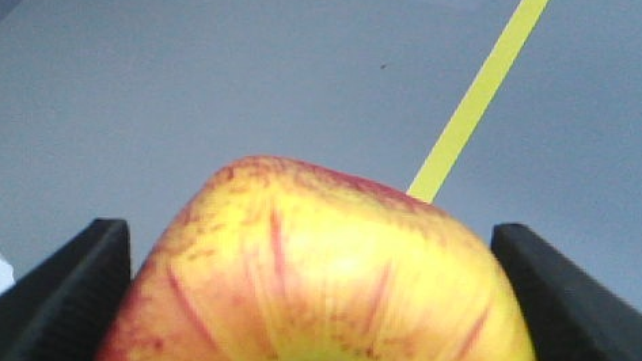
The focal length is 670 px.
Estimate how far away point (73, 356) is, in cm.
9.3
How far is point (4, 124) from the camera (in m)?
1.944
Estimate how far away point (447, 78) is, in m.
1.474
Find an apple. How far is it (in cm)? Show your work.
Pixel: (310, 307)
Opposite edges: (124, 302), (516, 302)
Size in pixels = 516 - 124 = 392 px
Real size ~ 5.7 cm
Distance from the camera = focal length * real size / size in pixels = 670 * 5.7 / 392 = 9.7 cm
